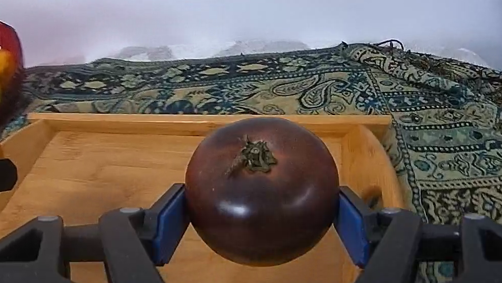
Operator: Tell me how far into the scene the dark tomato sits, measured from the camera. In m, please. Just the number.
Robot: 0.115
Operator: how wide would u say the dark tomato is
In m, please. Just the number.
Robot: 0.053
